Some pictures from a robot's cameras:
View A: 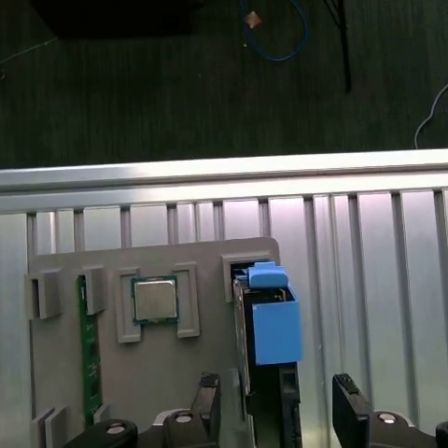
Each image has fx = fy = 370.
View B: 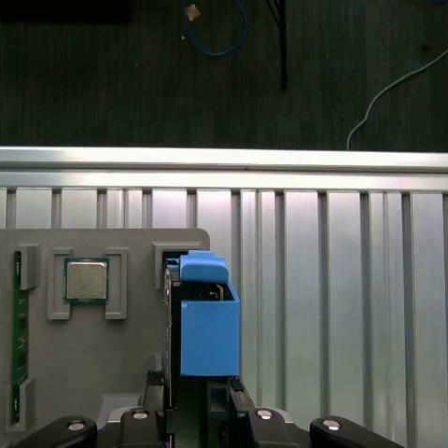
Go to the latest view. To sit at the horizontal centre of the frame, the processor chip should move right.
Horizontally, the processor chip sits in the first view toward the left.
